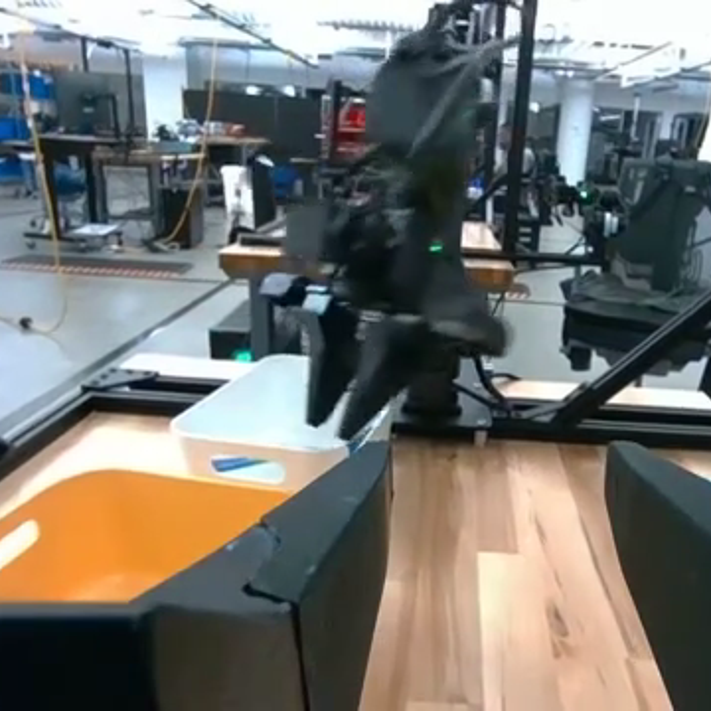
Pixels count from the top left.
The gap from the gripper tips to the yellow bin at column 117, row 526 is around 15.9 inches.
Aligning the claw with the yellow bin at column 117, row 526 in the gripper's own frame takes 9.2 inches to the left and 7.7 inches down.
